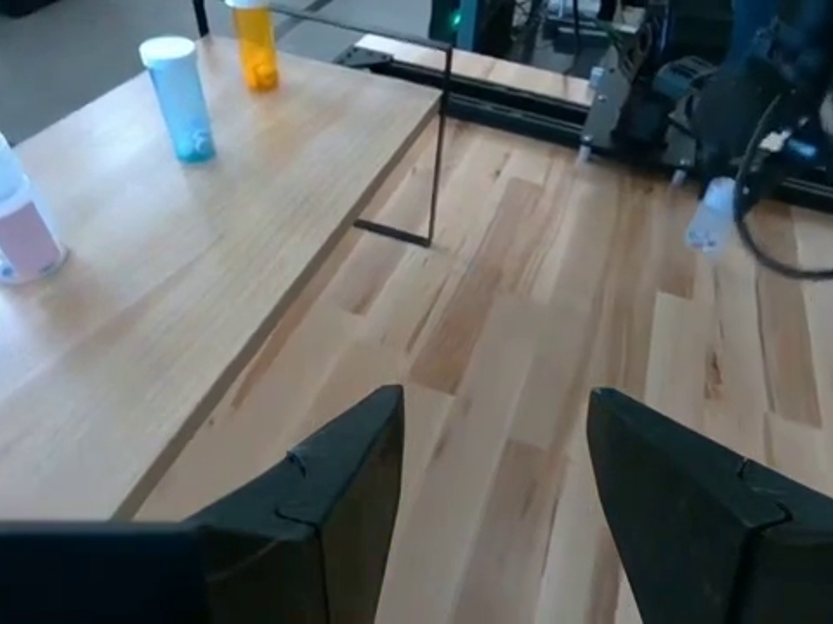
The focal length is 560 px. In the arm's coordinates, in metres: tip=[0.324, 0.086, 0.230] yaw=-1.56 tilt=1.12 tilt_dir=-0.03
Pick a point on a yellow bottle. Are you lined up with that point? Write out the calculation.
Yellow bottle: pixel (261, 54)
Spot straight below the gripper: below the picture
Offset right in the picture ≈ -0.134 m
Offset up in the picture ≈ 0.320 m
Picture right, in the arm's axes = (cos(yaw), sin(yaw)) = (cos(-1.56), sin(-1.56)) = (0.011, -1.000)
Picture up, in the arm's axes = (-sin(yaw), cos(yaw)) = (1.000, 0.011)
Move = offset right × picture right + offset up × picture up = -0.134 × (0.011, -1.000) + 0.320 × (1.000, 0.011) = (0.319, 0.138) m
Goal = tip + move = (0.324, 0.086) + (0.319, 0.138) = (0.643, 0.224) m
Length of the move = √(0.319² + 0.138²) = 0.348 m
Lined up (within 0.02 m)? 0.348 ≥ 0.02, so no
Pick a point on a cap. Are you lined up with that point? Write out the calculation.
Cap: pixel (167, 49)
Spot straight below the gripper: below the picture
Offset right in the picture ≈ -0.155 m
Offset up in the picture ≈ 0.235 m
Picture right, in the arm's axes = (cos(yaw), sin(yaw)) = (cos(-1.56), sin(-1.56)) = (0.011, -1.000)
Picture up, in the arm's axes = (-sin(yaw), cos(yaw)) = (1.000, 0.011)
Move = offset right × picture right + offset up × picture up = -0.155 × (0.011, -1.000) + 0.235 × (1.000, 0.011) = (0.233, 0.158) m
Goal = tip + move = (0.324, 0.086) + (0.233, 0.158) = (0.557, 0.244) m
Length of the move = √(0.233² + 0.158²) = 0.282 m
Lined up (within 0.02 m)? 0.282 ≥ 0.02, so no
